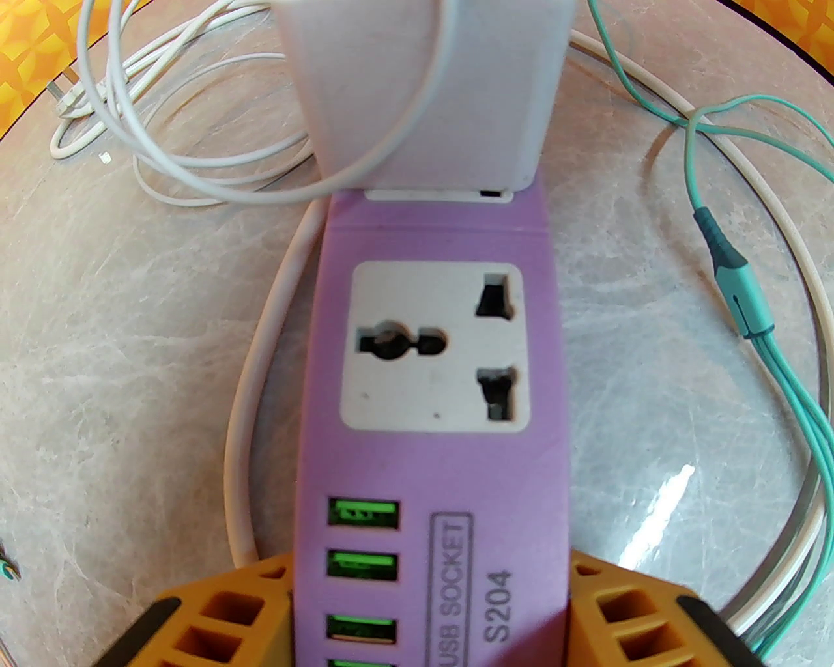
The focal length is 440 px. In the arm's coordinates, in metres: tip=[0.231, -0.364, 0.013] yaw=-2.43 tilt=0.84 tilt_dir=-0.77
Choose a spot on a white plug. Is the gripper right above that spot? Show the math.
White plug: pixel (476, 104)
Spot straight below the gripper: (394, 550)
Offset right in the image: about 0.019 m
Offset up in the image: about 0.074 m
Image right, in the arm's axes = (cos(yaw), sin(yaw)) = (cos(-2.43), sin(-2.43)) = (-0.757, -0.653)
Image up, in the arm's axes = (-sin(yaw), cos(yaw)) = (0.653, -0.757)
Move = offset right * image right + offset up * image up = 0.019 * (-0.757, -0.653) + 0.074 * (0.653, -0.757) = (0.034, -0.068) m
New position = tip + move = (0.231, -0.364) + (0.034, -0.068) = (0.265, -0.432) m
Distance to move = sqrt(0.034^2 + (-0.068)^2) = 0.076 m
Lined up (within 0.02 m)? 0.076 >= 0.02, so no
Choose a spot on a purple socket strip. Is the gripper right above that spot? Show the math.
Purple socket strip: pixel (430, 456)
Spot straight below the gripper: (394, 550)
Offset right in the image: about 0.009 m
Offset up in the image: about 0.019 m
Image right, in the arm's axes = (cos(yaw), sin(yaw)) = (cos(-2.43), sin(-2.43)) = (-0.757, -0.653)
Image up, in the arm's axes = (-sin(yaw), cos(yaw)) = (0.653, -0.757)
Move = offset right * image right + offset up * image up = 0.009 * (-0.757, -0.653) + 0.019 * (0.653, -0.757) = (0.006, -0.020) m
New position = tip + move = (0.231, -0.364) + (0.006, -0.020) = (0.237, -0.384) m
Distance to move = sqrt(0.006^2 + (-0.020)^2) = 0.021 m
Lined up (within 0.02 m)? 0.021 >= 0.02, so no
